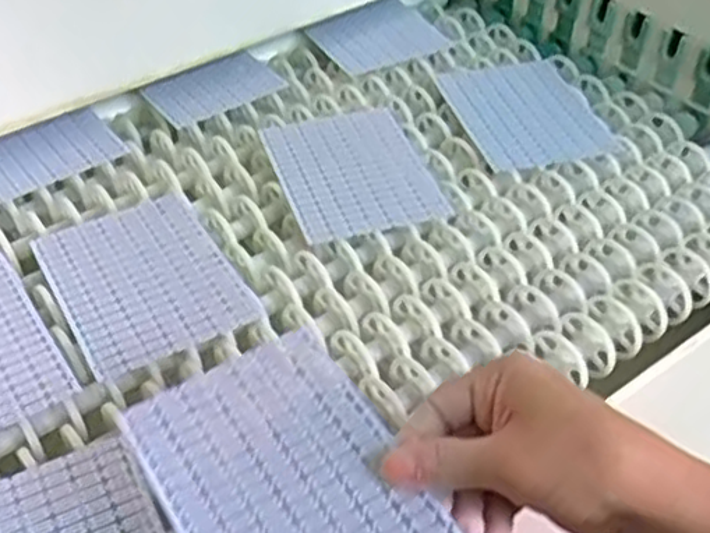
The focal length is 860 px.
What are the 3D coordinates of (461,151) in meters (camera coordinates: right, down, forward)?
(0.078, -0.085, 0.634)

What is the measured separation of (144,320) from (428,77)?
0.335m

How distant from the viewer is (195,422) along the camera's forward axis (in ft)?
1.266

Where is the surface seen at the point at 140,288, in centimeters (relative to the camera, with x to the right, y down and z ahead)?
(-12.9, 1.3, 51.1)

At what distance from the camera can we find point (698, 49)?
677 mm

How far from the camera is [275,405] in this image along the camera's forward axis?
1.298ft

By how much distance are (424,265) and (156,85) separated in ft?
0.913

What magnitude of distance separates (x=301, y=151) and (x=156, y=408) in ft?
0.900

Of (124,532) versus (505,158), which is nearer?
(124,532)

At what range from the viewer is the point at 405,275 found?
0.535 metres

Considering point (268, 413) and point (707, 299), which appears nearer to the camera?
point (268, 413)

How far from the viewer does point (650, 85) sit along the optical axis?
0.720 metres

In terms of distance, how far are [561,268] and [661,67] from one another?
9.57 inches

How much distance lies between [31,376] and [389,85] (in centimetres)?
37.8

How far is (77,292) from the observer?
506 millimetres

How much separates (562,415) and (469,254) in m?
0.215

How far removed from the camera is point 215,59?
70.8 cm

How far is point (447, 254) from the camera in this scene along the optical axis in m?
0.566

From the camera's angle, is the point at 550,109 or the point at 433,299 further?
the point at 550,109

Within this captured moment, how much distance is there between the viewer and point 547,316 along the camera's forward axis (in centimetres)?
52.3

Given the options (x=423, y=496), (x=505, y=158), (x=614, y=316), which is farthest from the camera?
(x=505, y=158)

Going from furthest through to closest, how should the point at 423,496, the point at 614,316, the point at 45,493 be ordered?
1. the point at 614,316
2. the point at 45,493
3. the point at 423,496

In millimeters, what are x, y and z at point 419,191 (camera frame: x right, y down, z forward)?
(44, -51, 589)
